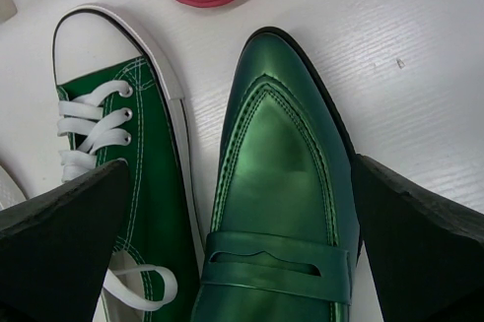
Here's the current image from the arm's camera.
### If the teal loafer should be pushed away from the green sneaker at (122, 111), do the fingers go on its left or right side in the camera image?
Left.

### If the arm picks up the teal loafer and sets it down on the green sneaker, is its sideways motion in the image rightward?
No.

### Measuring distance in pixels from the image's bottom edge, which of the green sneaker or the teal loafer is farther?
The green sneaker.

